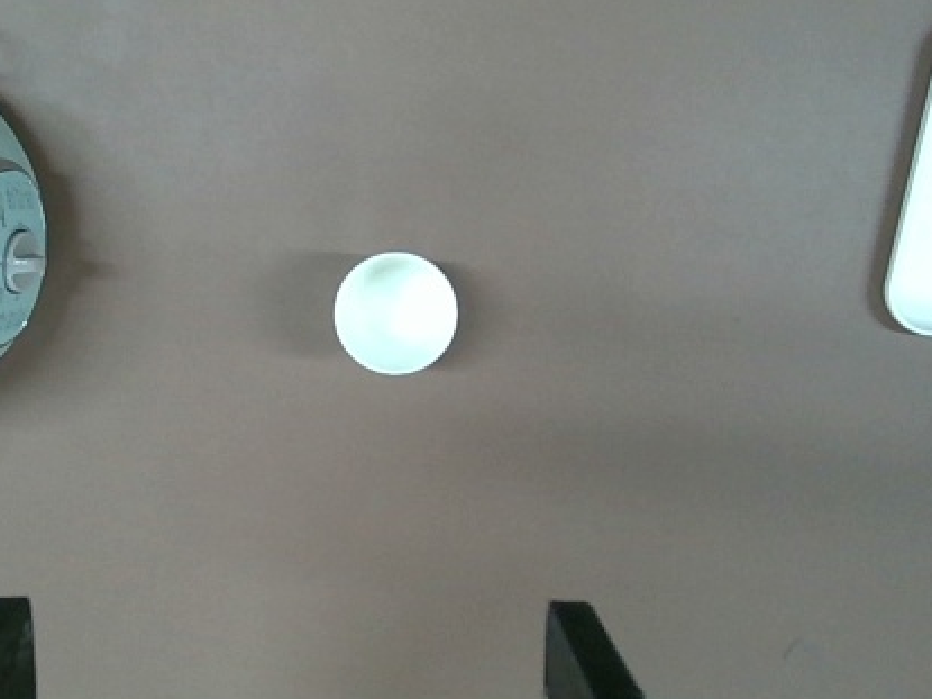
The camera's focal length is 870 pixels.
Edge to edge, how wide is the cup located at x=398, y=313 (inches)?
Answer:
Approx. 3.1in.
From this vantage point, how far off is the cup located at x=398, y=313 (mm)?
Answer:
Approx. 560mm.
